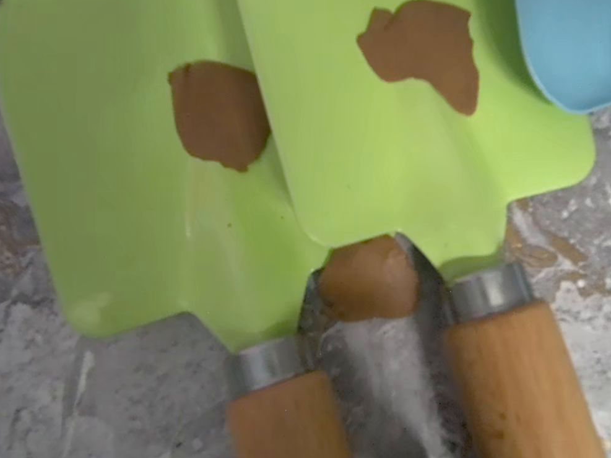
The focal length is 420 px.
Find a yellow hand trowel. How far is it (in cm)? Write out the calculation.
Position in the image: (166, 233)
Endpoints: (76, 328), (326, 251)
Apparent size = √((326 - 76)² + (328 - 251)²) = 262 px
Actual size ≈ 5.3 cm
Distance from the camera = focal length · actual size / apparent size = 420 · 5.3 / 262 = 8.5 cm
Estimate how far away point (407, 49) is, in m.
0.092
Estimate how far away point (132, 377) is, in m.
0.098
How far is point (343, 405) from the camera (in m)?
0.098
